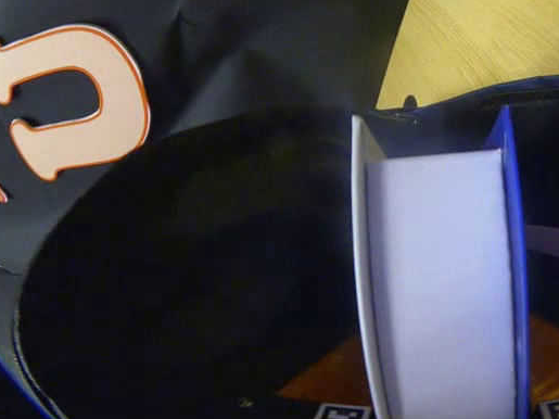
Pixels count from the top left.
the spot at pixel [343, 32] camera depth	0.437m
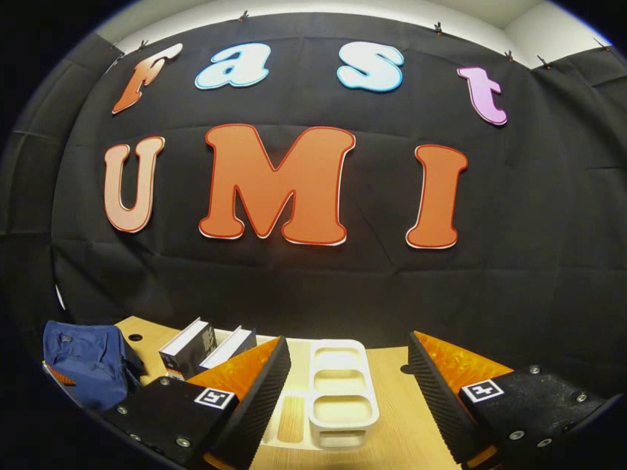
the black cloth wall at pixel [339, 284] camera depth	0.563m
